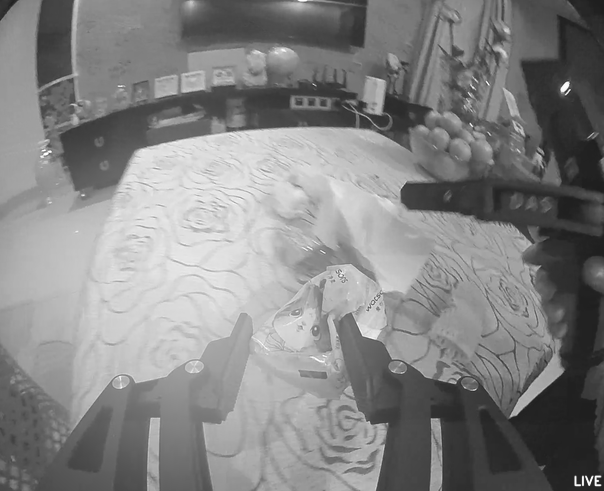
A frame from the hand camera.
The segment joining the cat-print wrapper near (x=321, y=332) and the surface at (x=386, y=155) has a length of 20.2 inches.
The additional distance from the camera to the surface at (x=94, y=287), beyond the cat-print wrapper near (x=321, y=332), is 2.9 inches.
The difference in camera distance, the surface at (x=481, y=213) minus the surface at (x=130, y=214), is -7.5 inches.
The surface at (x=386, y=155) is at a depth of 20.6 inches.
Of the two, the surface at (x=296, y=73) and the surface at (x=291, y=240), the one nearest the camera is the surface at (x=291, y=240).
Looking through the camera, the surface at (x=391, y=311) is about 8.1 inches away.
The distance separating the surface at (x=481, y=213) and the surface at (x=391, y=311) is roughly 5.3 inches.
